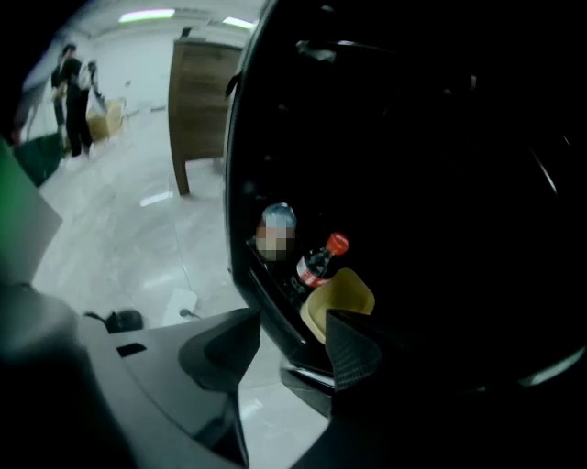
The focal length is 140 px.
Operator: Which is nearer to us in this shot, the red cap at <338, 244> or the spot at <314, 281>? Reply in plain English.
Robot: the red cap at <338, 244>
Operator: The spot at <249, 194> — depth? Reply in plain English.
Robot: The camera is 216 millimetres from the spot at <249, 194>.
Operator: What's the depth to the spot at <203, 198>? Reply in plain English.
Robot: Somewhere near 723 millimetres.
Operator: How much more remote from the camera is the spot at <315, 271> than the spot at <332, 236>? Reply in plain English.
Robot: 28 millimetres, approximately.
